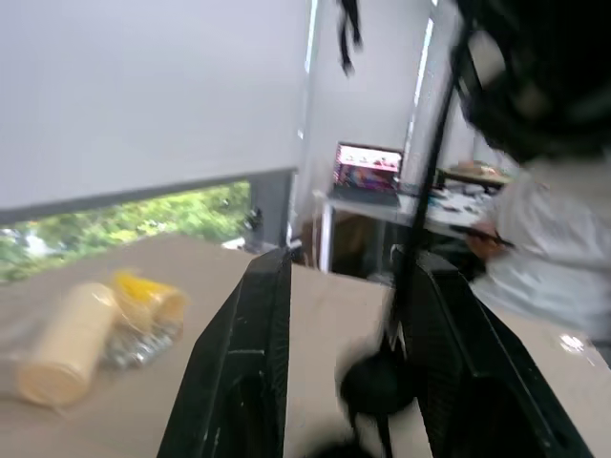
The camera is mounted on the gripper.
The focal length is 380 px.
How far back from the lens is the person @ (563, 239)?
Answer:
~91.2 cm
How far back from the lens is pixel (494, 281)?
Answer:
~97.0 cm
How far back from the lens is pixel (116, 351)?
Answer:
~37.9 cm
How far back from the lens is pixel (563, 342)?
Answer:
~57.5 cm
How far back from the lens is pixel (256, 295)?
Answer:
~7.5 cm
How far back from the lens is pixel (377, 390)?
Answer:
~8.7 cm
